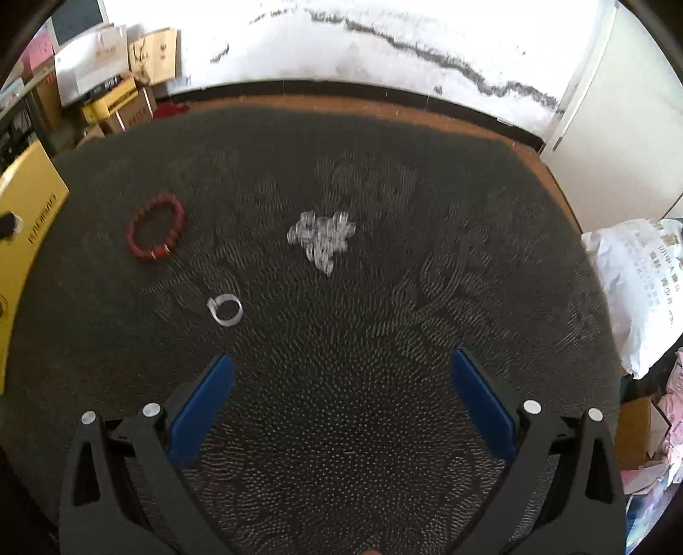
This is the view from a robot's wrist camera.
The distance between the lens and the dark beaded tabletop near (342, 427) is 12 centimetres.
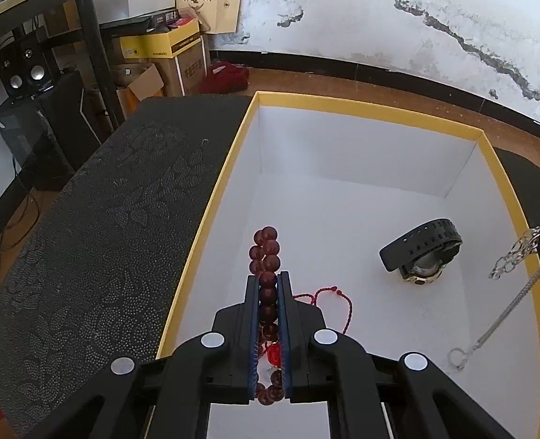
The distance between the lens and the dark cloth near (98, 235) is 28 centimetres.
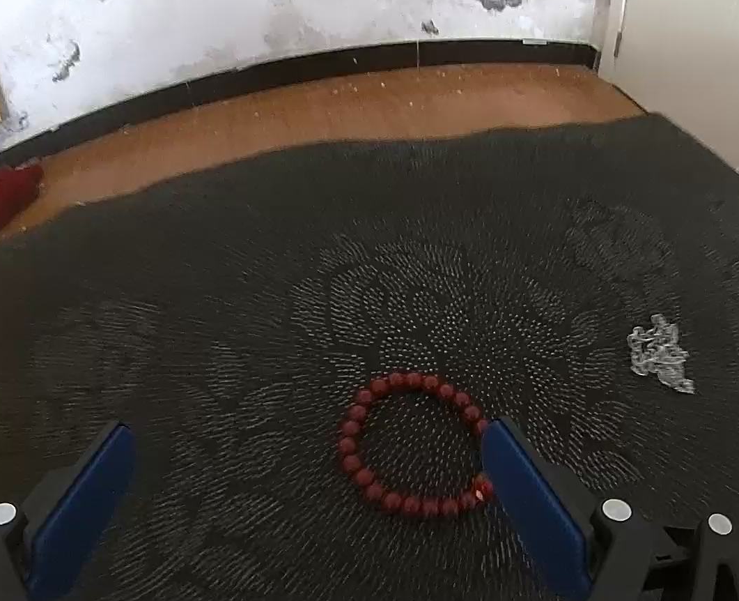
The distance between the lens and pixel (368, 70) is 132 centimetres.
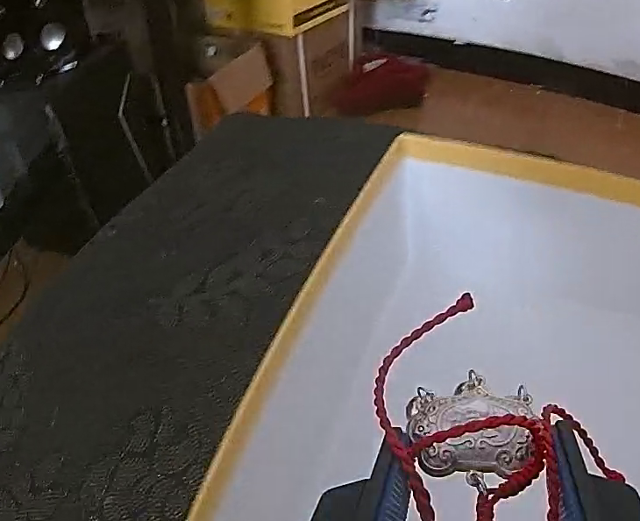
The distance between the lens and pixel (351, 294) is 28 centimetres.
